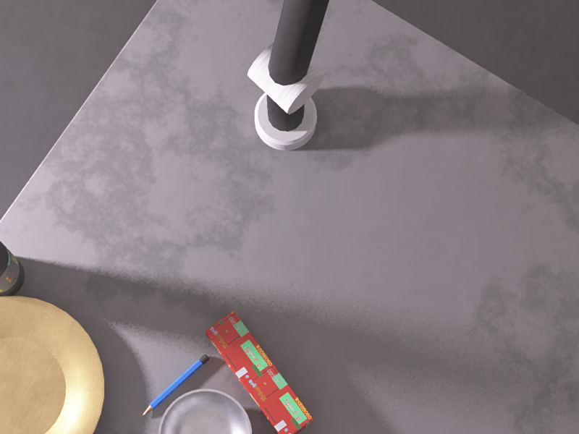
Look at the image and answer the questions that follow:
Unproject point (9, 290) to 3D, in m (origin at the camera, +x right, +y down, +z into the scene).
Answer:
(-0.368, 0.096, 1.900)

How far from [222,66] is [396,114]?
25.1 cm

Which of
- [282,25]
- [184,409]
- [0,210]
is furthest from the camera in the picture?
[0,210]

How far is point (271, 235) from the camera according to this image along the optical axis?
76.83 inches

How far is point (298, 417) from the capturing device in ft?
6.11

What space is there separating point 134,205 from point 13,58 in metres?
0.82

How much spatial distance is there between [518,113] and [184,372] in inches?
22.71

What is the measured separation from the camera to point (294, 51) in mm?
1679

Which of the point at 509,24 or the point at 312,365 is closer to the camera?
the point at 312,365

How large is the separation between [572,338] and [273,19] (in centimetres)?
59.8

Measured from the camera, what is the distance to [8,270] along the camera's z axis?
1.84 meters

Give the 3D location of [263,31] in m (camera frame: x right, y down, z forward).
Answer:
(-0.036, -0.259, 2.016)

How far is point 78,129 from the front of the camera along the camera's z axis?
198.5 cm

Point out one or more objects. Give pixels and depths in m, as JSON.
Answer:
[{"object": "pencil", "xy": [177, 383], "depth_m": 1.898}]

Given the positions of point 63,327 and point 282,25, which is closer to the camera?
point 282,25

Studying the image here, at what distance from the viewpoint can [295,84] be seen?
1762 millimetres

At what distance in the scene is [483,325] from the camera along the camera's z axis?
192.4 cm

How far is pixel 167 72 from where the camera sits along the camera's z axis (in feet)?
6.57
